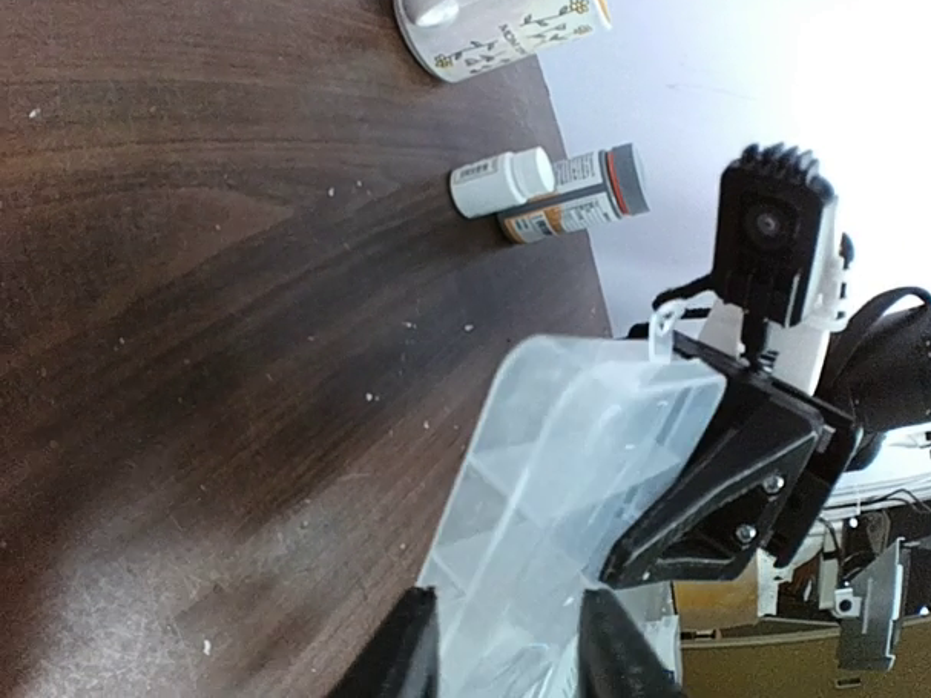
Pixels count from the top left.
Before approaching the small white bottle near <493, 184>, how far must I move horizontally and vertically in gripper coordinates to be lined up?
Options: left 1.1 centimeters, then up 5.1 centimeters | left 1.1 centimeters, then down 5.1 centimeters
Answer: left 1.1 centimeters, then up 5.1 centimeters
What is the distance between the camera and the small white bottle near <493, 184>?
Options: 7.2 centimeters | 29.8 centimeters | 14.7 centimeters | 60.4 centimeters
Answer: 29.8 centimeters
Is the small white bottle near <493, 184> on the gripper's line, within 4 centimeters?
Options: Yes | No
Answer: No
